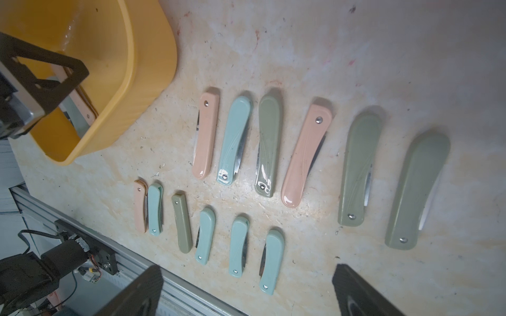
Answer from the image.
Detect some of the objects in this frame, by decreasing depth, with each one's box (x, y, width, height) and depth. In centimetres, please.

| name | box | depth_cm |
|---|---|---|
| light blue folding knife | [148, 183, 15, 53] | 27.0 |
| light blue folding knife | [195, 207, 20, 58] | 26.0 |
| light blue folding knife | [229, 216, 20, 62] | 22.9 |
| light blue folding knife | [259, 229, 26, 66] | 22.7 |
| yellow plastic bin | [0, 0, 177, 165] | 21.2 |
| light blue folding knife | [217, 96, 35, 90] | 18.1 |

